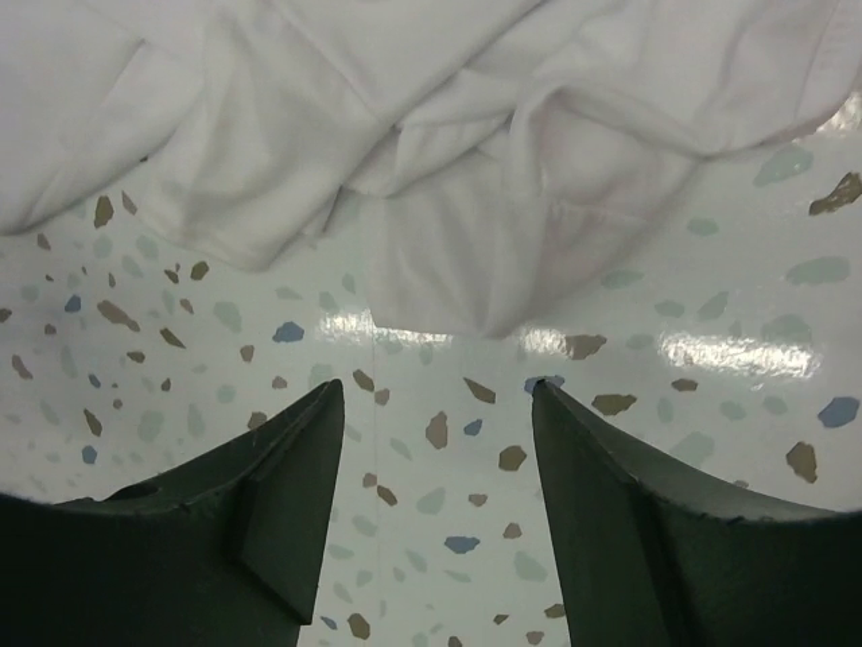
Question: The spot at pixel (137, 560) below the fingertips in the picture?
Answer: Yes.

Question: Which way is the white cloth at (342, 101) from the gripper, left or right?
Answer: Left.

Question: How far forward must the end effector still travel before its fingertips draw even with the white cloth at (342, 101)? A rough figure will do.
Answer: About 5 in.

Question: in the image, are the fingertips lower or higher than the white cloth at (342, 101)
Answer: Lower.

